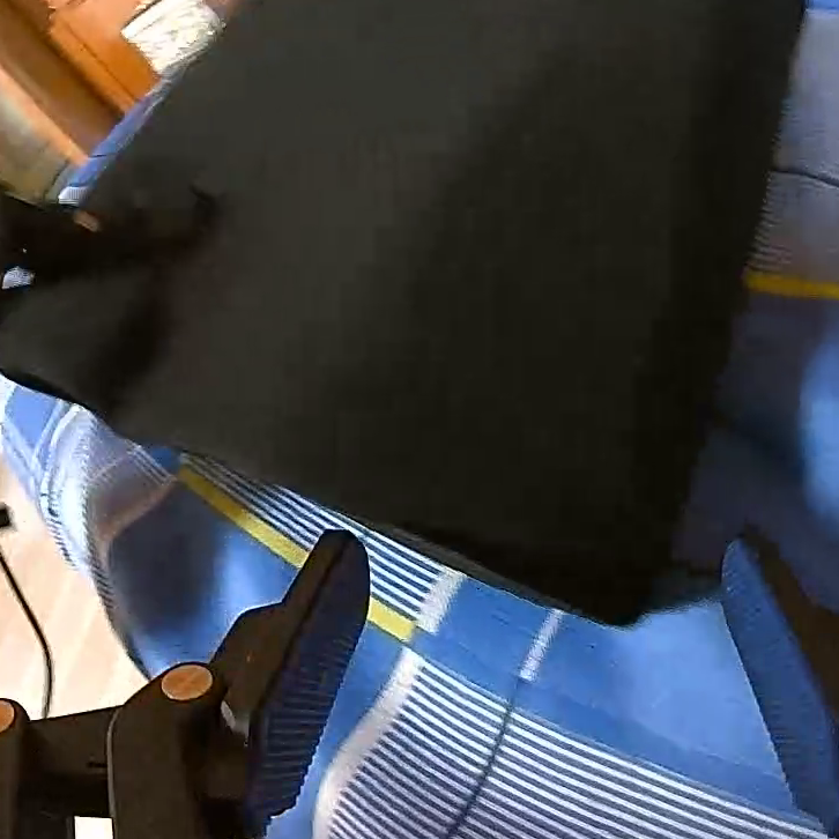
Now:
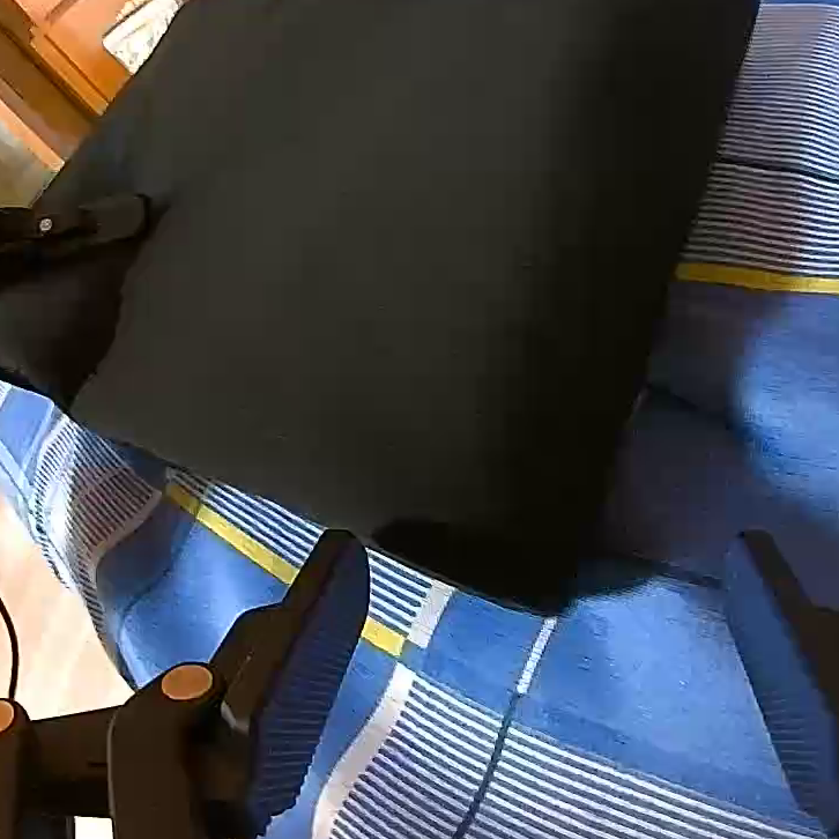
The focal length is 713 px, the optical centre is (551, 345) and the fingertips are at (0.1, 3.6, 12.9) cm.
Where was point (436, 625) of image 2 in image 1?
[444, 611]
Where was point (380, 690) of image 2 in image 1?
[387, 674]
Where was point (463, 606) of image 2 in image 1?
[472, 593]
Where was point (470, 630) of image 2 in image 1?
[478, 617]
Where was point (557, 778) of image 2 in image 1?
[559, 764]
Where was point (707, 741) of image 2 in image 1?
[708, 731]
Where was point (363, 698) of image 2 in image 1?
[370, 682]
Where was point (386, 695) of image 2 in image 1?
[392, 679]
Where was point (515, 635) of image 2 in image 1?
[522, 622]
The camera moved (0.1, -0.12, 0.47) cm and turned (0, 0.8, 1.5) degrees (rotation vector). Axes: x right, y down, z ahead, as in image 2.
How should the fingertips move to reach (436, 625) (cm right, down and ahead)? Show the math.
In image 1: (444, 611)
Lens distortion: too large to triangulate
Estimated depth ≈ 17.5 cm
Right of the camera ≈ -3.0 cm
Down from the camera ≈ 7.4 cm
Offset = (right, down, depth) − fingertips = (-3.0, 7.4, 17.5) − (0.1, 3.6, 12.9) = (-3.1, 3.8, 4.6) cm
Between the fingers? no
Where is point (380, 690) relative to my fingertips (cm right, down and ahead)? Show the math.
In image 1: (387, 674)
Lens distortion: too large to triangulate
Estimated depth ≈ 16.9 cm
Right of the camera ≈ -4.5 cm
Down from the camera ≈ 9.1 cm
Offset = (right, down, depth) − fingertips = (-4.5, 9.1, 16.9) − (0.1, 3.6, 12.9) = (-4.6, 5.5, 4.0) cm
Between the fingers? no
